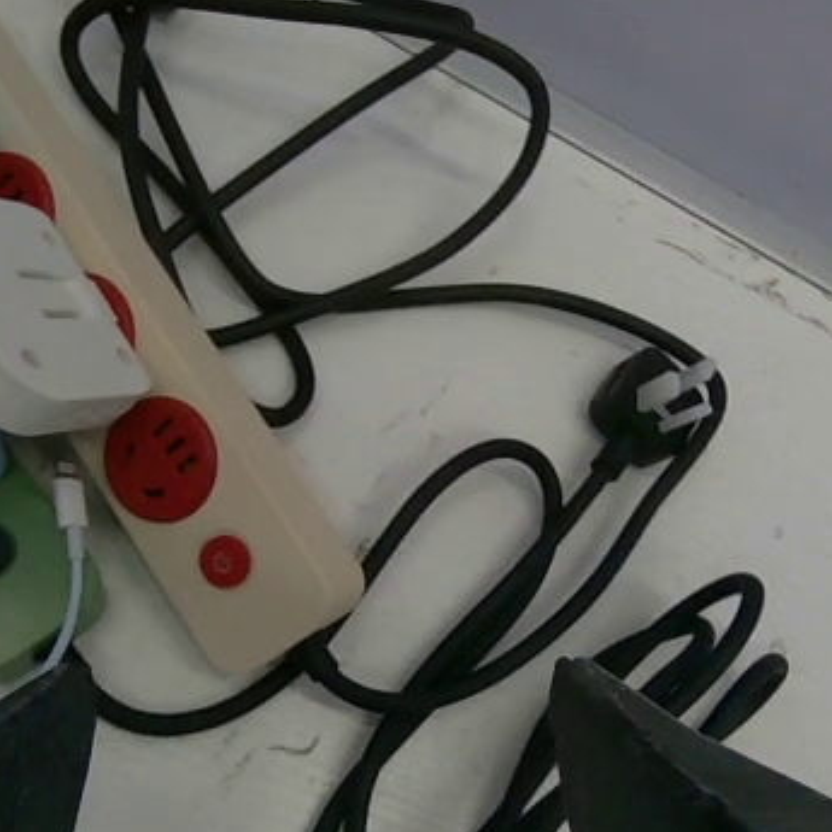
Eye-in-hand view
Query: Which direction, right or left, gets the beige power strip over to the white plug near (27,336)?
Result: left
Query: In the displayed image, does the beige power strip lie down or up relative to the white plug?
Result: down
